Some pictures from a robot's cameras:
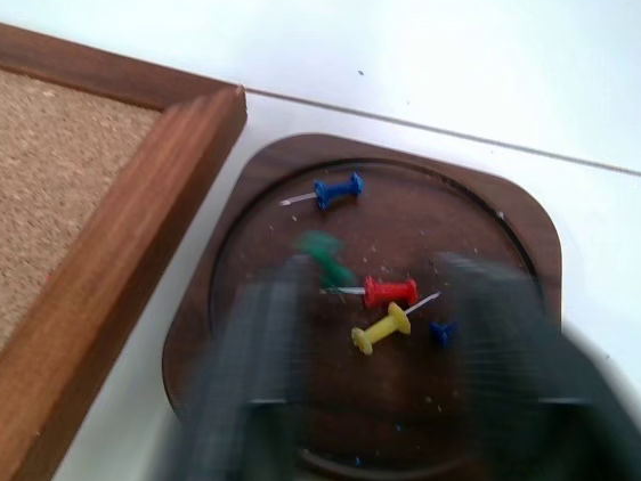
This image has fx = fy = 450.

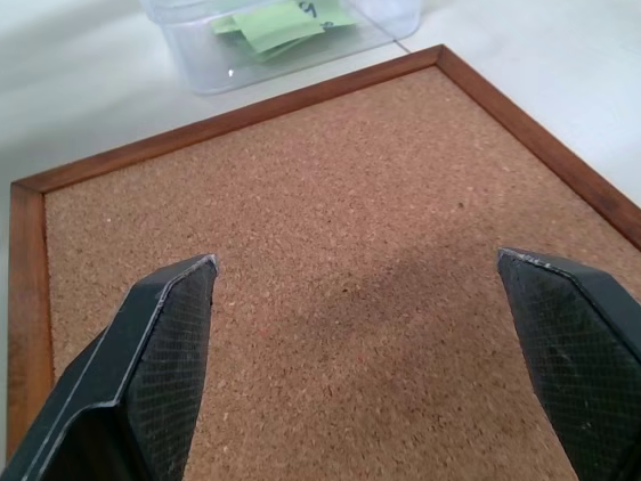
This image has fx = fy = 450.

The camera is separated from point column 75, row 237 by 9 in.
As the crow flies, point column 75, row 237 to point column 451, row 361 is 8 in.
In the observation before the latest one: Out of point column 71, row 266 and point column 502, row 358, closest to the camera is point column 502, row 358.
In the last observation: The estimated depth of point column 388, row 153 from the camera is 10 in.
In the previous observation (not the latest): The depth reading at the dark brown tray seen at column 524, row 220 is 5 in.
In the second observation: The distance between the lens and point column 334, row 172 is 10 in.
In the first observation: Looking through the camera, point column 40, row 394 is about 4 in away.
